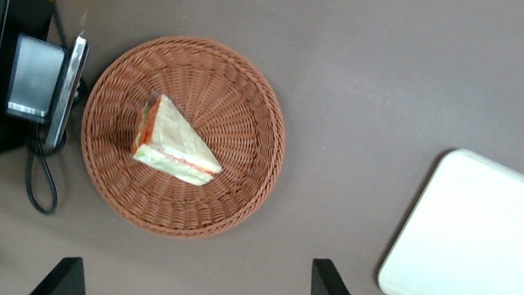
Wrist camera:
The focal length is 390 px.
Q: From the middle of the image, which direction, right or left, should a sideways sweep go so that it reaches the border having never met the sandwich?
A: right
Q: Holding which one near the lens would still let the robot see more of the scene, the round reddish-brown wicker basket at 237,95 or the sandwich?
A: the sandwich
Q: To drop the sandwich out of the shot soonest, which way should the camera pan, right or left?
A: right
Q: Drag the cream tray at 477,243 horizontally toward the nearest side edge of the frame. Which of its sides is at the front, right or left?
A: right
